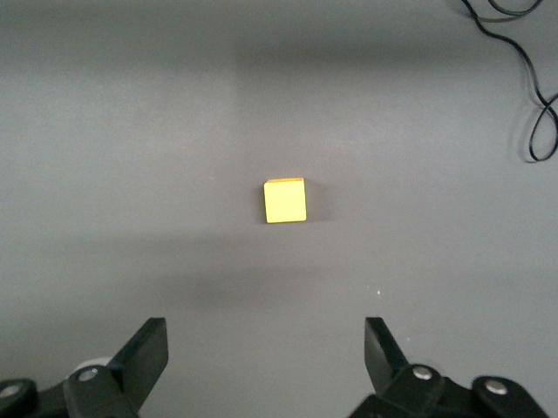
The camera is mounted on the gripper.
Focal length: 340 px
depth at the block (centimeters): 41.6
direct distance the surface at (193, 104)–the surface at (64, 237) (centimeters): 26.9
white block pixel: no white block in view
